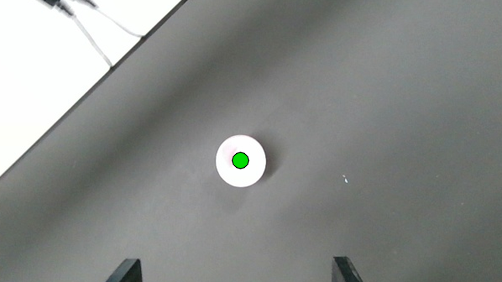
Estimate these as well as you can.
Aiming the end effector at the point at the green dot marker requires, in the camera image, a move up.
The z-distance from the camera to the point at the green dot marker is 53.5 cm.
